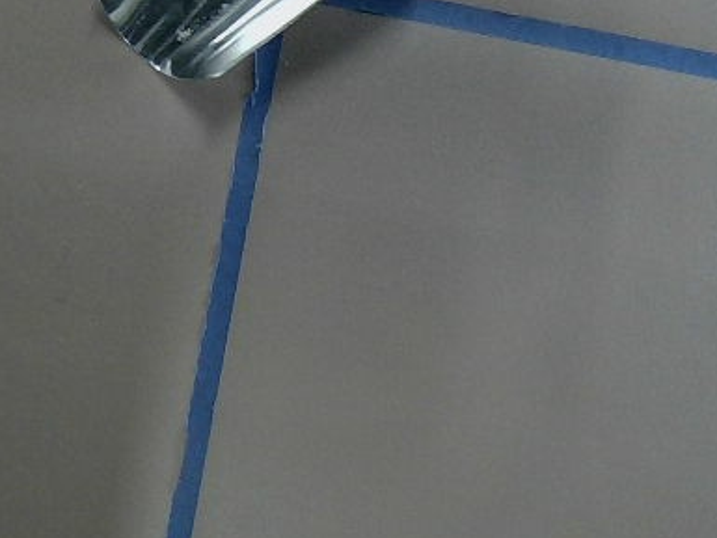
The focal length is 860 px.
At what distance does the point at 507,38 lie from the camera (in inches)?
13.62

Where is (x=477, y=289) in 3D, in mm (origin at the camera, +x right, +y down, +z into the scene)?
(48, 8, 348)

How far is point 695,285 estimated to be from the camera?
1.164 ft

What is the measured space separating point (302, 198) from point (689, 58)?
16.4 cm

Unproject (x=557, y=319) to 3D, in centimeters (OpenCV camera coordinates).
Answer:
(8.0, 2.0, 35.1)

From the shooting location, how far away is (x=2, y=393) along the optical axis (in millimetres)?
334

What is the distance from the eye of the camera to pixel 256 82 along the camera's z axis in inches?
13.34

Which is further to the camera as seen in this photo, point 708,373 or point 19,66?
point 708,373

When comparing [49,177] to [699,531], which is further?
[699,531]

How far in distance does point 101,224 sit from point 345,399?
0.119 metres

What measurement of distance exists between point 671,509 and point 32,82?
1.010ft

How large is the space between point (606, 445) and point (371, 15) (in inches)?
7.74

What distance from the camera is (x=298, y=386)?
344mm

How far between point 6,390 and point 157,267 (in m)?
0.077

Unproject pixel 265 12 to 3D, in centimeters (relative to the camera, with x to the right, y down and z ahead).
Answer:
(-3.4, -9.5, 31.6)

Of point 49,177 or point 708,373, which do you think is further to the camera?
point 708,373

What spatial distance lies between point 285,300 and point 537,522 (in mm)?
136

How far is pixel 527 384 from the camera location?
351 millimetres

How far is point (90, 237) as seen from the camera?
33.6 centimetres

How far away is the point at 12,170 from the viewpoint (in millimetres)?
332

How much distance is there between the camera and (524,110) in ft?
1.140
